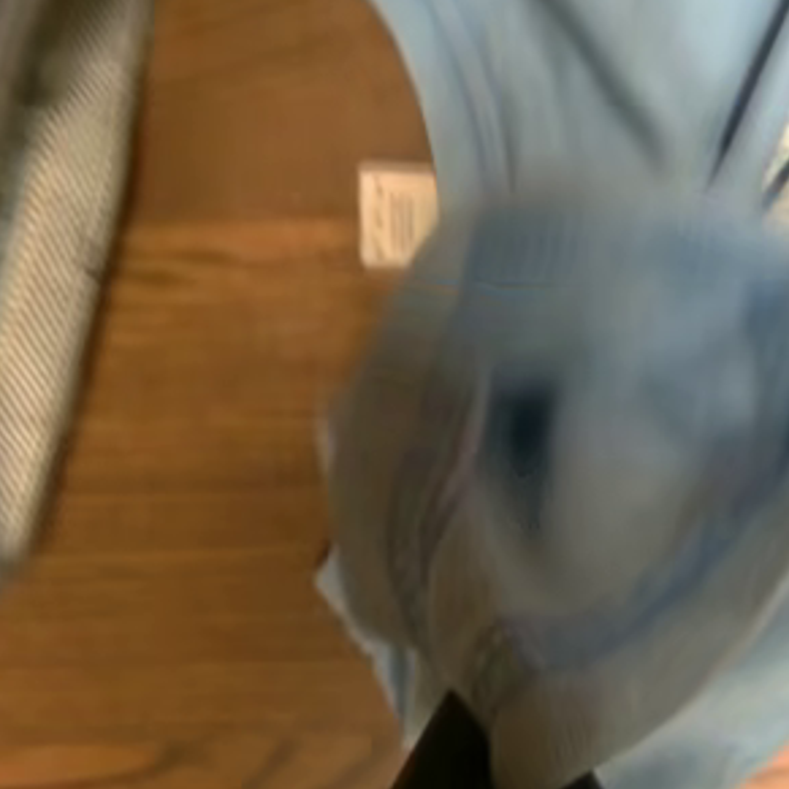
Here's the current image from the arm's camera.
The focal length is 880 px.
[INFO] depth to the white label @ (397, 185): 9.7 inches
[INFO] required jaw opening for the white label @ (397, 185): 0.8 inches
